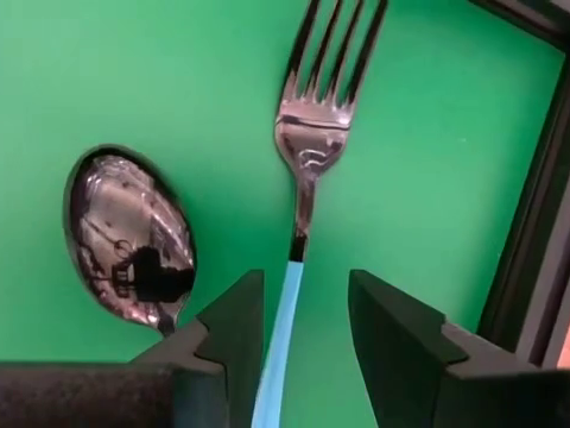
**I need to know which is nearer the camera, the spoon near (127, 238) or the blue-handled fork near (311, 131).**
the spoon

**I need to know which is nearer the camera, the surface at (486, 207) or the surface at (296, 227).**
the surface at (296, 227)

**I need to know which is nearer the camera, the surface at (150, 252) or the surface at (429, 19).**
the surface at (150, 252)

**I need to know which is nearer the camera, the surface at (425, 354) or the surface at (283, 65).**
the surface at (425, 354)

